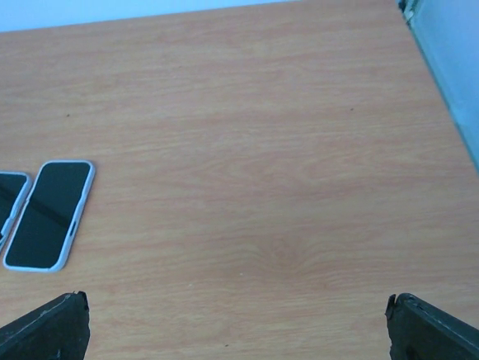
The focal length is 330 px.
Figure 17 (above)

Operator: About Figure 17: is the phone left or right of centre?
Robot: Left.
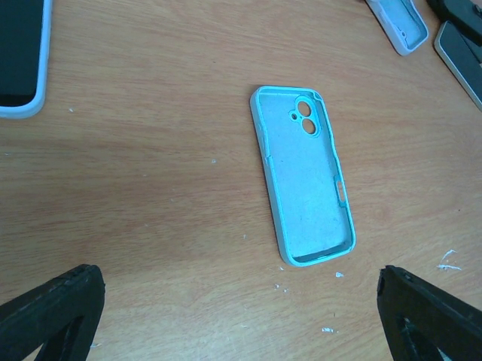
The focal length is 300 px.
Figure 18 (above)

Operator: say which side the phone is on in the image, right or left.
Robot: Left.
